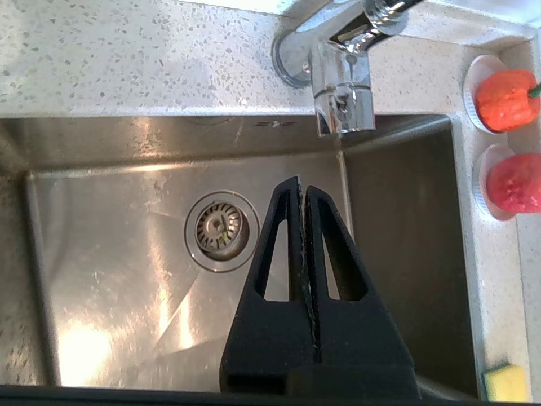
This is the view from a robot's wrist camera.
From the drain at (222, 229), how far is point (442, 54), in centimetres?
36 centimetres or so.
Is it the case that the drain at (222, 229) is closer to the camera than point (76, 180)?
no
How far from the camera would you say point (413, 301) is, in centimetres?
Roughly 54 centimetres from the viewpoint.
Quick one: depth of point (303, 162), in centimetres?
Depth: 60 centimetres.
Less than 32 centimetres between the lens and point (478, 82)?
no
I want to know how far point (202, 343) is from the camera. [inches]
It's about 19 inches away.
